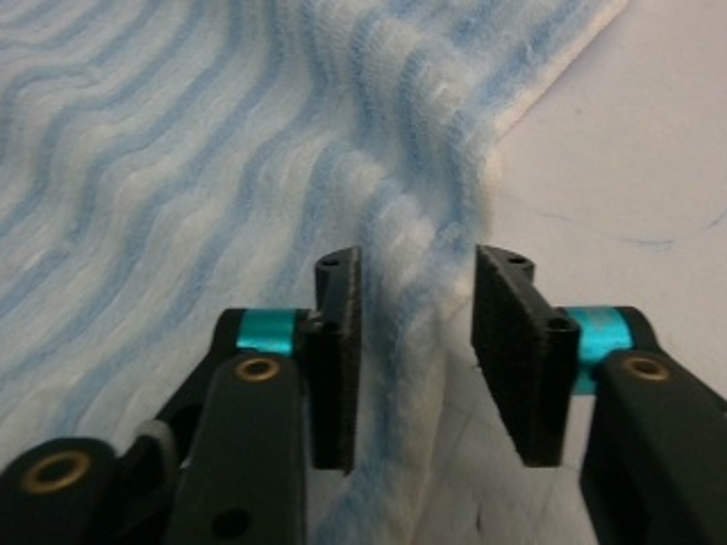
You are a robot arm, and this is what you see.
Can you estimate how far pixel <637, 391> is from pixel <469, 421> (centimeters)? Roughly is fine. About 5 centimeters apart.
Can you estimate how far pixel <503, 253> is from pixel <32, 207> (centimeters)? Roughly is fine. About 11 centimeters apart.
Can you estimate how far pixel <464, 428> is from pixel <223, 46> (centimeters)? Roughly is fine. About 14 centimeters apart.
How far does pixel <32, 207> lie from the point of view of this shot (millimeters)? Around 119 millimeters.
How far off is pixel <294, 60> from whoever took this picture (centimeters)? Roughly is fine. Roughly 15 centimeters from the viewpoint.
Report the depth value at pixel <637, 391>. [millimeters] I'd say 62 millimeters.
